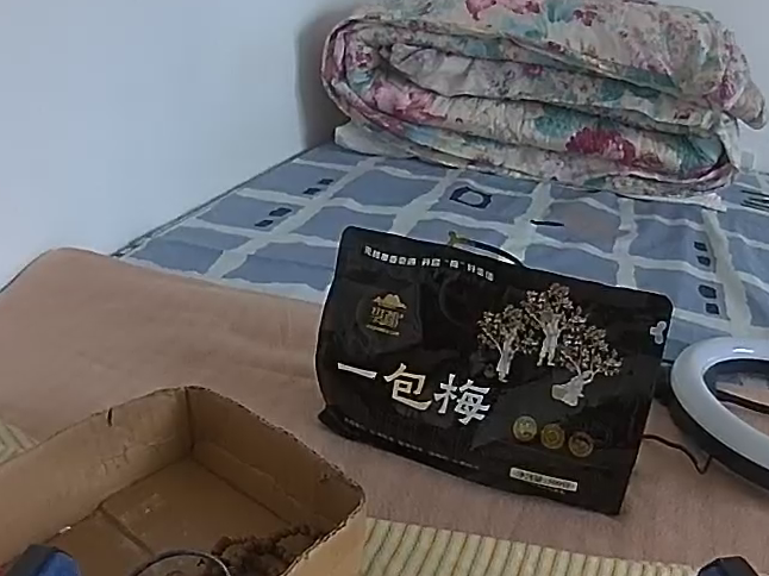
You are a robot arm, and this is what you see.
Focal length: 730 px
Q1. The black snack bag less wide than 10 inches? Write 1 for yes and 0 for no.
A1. 1

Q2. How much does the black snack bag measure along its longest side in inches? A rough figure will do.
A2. Approximately 9 inches

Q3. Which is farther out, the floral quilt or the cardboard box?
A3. The floral quilt

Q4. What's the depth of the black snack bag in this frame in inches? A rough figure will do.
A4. Approximately 19 inches

